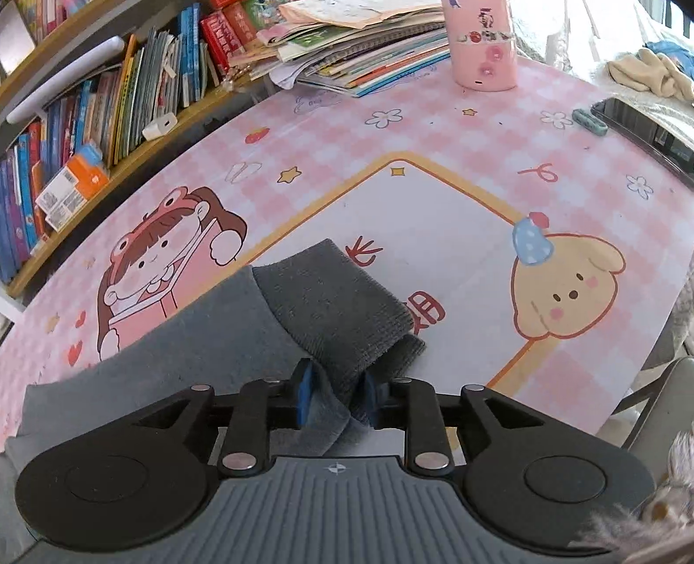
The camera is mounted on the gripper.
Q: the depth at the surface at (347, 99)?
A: 385 mm.
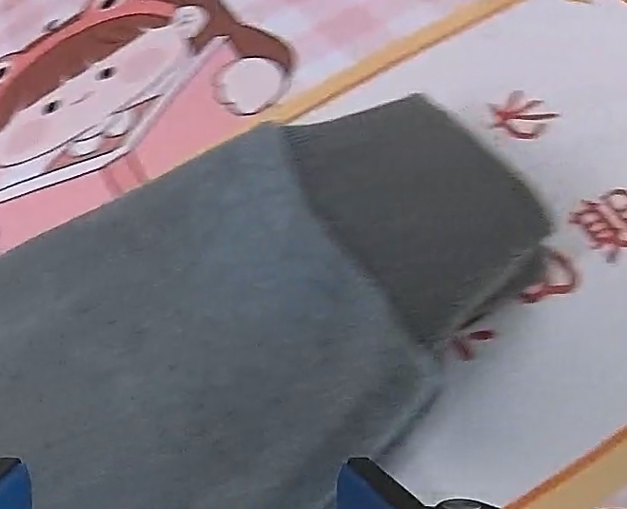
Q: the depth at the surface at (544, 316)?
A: 220 mm.
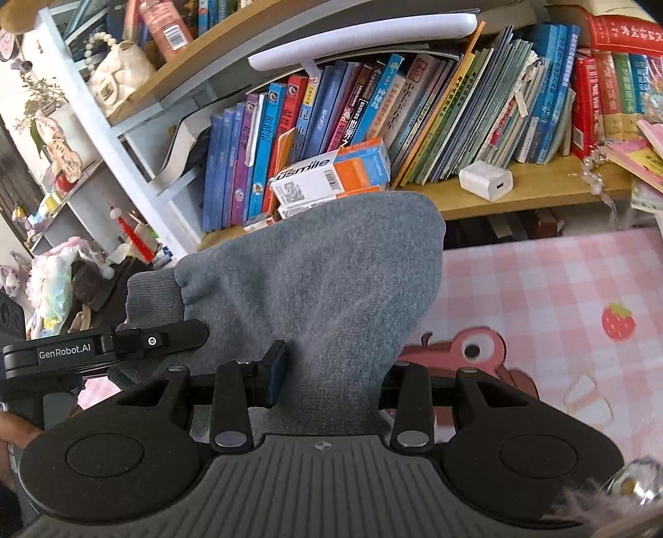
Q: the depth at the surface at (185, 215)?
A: 533 mm.
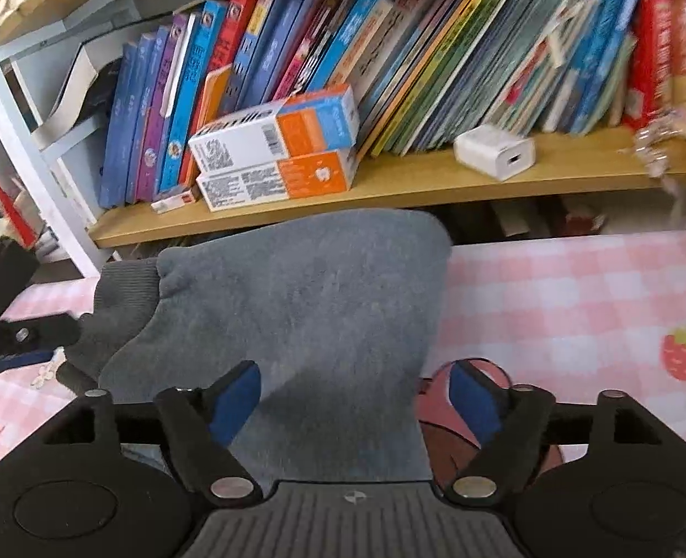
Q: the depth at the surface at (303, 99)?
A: 327 mm.
